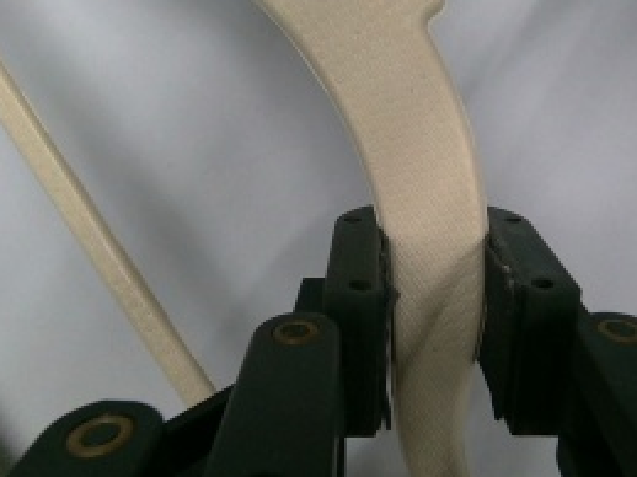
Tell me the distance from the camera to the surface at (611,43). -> 106 mm.
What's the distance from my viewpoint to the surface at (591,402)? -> 56 mm.
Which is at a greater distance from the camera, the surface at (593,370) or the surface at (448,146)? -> The surface at (448,146).
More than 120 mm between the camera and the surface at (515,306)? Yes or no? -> No.
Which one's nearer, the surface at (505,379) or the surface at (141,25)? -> The surface at (505,379).
